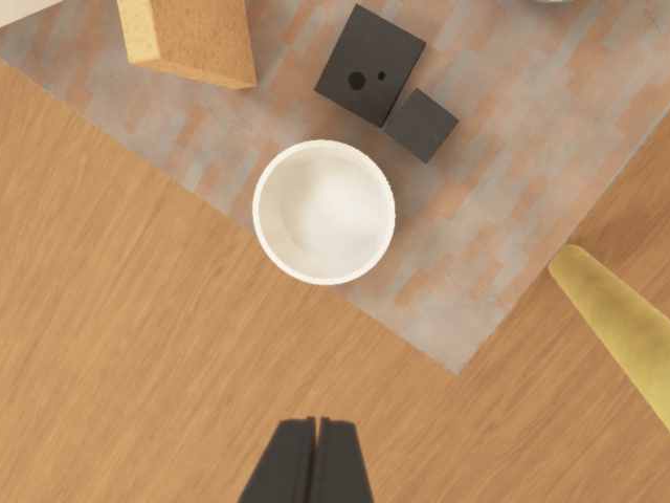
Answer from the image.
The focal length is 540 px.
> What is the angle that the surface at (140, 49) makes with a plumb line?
90 deg
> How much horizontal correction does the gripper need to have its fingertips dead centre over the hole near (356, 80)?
112 millimetres
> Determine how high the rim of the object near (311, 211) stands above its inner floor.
30 millimetres
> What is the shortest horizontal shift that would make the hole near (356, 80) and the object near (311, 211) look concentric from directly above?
99 millimetres
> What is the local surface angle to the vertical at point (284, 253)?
12 deg
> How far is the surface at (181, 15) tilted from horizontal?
90 deg
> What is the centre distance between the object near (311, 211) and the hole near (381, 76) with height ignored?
108 millimetres
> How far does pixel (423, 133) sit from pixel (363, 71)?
71 millimetres
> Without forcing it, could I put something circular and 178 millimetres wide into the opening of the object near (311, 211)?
No
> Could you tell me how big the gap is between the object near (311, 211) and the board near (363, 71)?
25 millimetres
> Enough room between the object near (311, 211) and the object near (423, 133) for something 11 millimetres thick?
Yes
